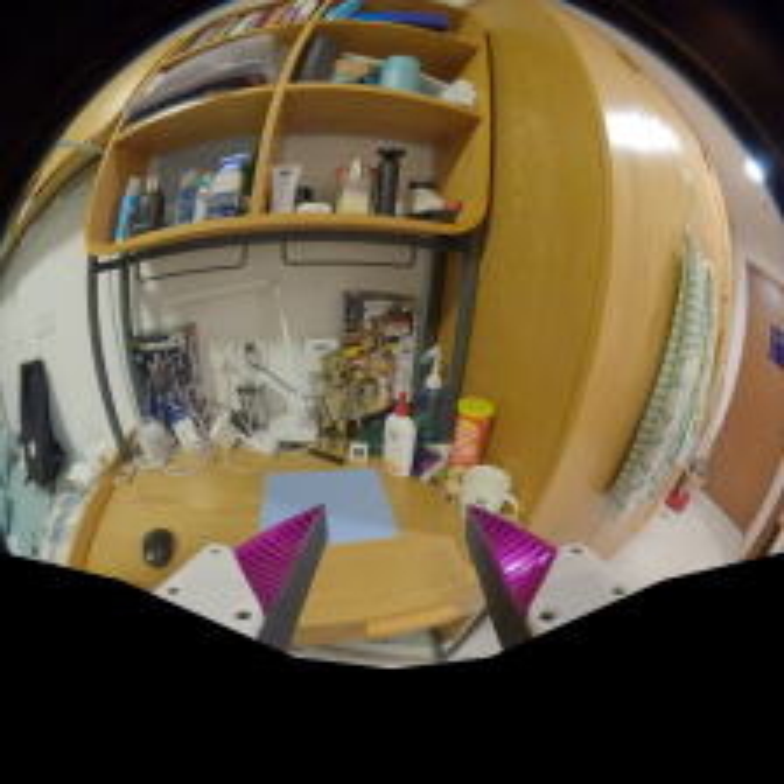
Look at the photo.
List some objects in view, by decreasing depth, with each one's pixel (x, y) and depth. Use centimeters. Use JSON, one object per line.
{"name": "clear spray bottle", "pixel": [432, 397], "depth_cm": 75.1}
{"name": "white glue bottle", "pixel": [400, 432], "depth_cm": 63.5}
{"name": "blue square mat", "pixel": [358, 509], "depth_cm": 58.9}
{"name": "red chip canister", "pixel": [474, 418], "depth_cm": 54.9}
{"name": "white mug", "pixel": [488, 488], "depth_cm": 53.7}
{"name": "white tube", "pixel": [285, 176], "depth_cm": 43.8}

